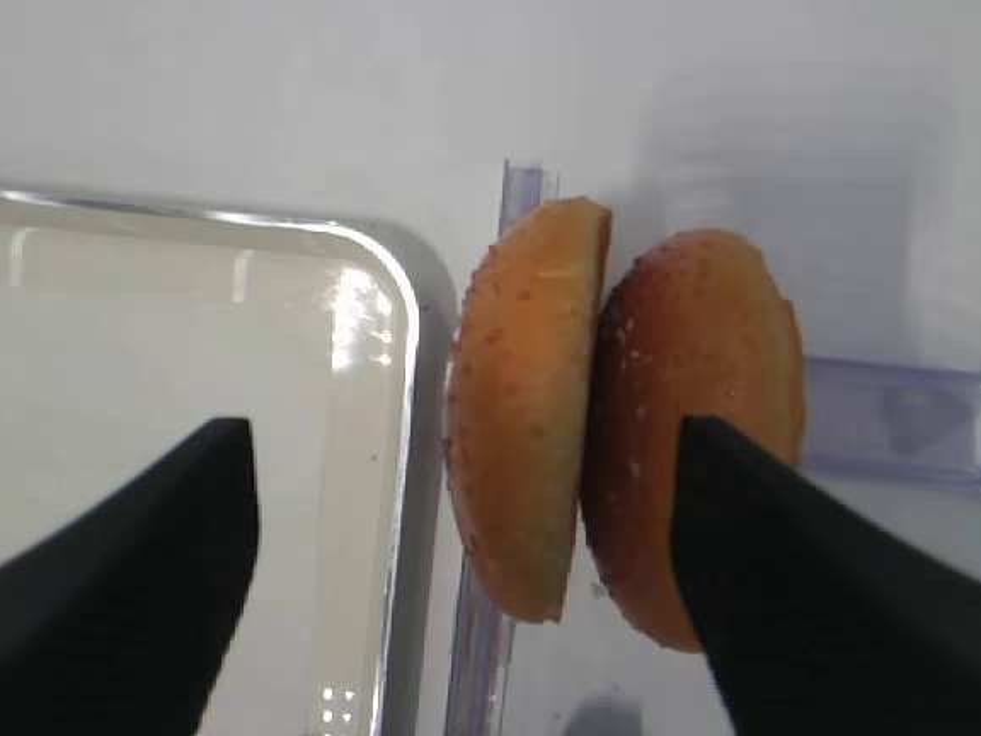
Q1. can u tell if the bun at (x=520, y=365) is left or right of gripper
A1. right

